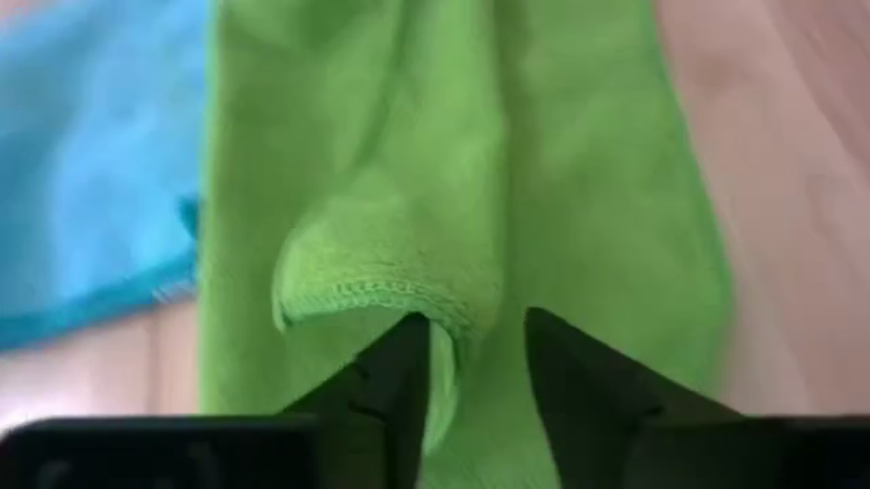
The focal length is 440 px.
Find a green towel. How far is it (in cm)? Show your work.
Position in the image: (454, 181)
Endpoints: (204, 243), (719, 243)
Span in the image = 719 - 204 = 515 px
Physical span ~ 18.8 cm
Distance = focal length * physical span / span in the image = 440 * 18.8 / 515 = 16.1 cm
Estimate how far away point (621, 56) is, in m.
0.184
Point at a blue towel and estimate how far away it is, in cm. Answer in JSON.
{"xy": [101, 56], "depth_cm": 22.7}
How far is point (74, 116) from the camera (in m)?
0.217
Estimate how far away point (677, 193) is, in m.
0.162
